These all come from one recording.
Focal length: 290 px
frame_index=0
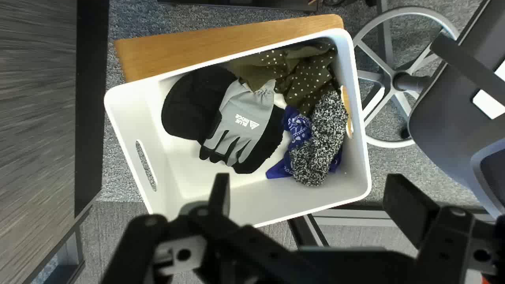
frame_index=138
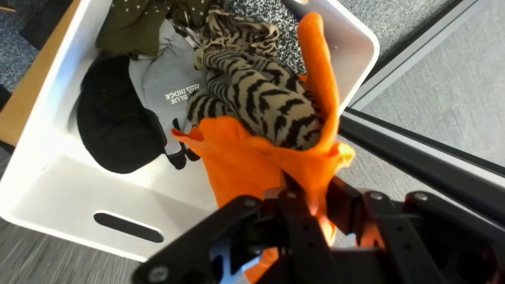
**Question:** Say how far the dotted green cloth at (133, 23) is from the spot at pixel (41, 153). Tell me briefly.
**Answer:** That's roughly 19.8 centimeters.

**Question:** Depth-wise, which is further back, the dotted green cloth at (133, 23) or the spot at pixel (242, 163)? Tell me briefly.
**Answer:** The dotted green cloth at (133, 23) sits farther back.

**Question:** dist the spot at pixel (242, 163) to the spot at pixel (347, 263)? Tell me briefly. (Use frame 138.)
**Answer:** Roughly 9.9 centimeters in a straight line.

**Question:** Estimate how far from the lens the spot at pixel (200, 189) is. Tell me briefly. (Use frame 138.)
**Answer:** I'd say 52.9 centimeters.

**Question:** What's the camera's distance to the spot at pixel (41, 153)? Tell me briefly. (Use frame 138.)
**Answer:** It's about 36.0 centimeters away.

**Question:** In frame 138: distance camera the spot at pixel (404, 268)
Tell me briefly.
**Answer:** The camera is 7.8 centimeters from the spot at pixel (404, 268).

